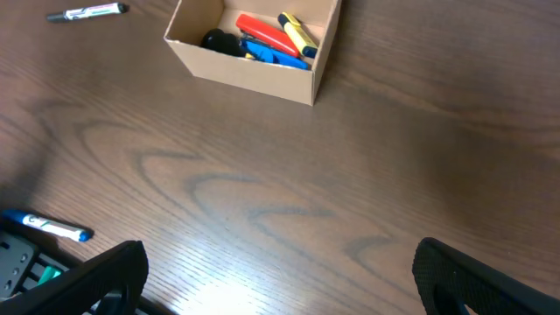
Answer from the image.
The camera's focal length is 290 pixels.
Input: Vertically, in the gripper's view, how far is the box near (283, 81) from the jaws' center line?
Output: 0.8 cm up
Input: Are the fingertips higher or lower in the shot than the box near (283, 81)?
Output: lower
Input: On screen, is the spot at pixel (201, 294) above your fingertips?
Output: no
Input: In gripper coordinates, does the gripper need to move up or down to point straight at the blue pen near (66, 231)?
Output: down
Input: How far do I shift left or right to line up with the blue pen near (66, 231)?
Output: 29.4 cm left
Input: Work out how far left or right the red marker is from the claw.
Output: 3.6 cm left
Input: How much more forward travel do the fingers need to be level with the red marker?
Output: 37.0 cm
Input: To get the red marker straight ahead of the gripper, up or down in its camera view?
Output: up
